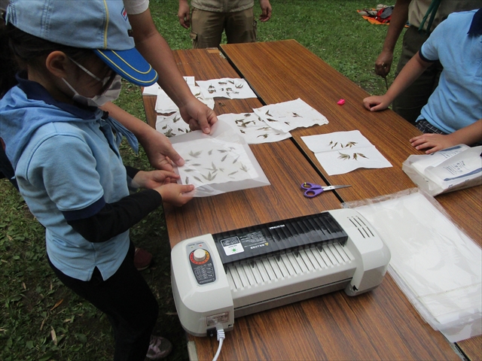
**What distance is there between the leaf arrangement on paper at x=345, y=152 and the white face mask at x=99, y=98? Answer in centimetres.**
The distance is about 77.0 centimetres.

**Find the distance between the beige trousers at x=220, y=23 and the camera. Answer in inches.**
Depth: 93.0 inches.

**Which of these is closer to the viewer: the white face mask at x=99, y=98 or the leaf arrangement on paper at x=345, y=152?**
I'd say the white face mask.

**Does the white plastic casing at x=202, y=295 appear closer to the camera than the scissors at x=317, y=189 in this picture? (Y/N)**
Y

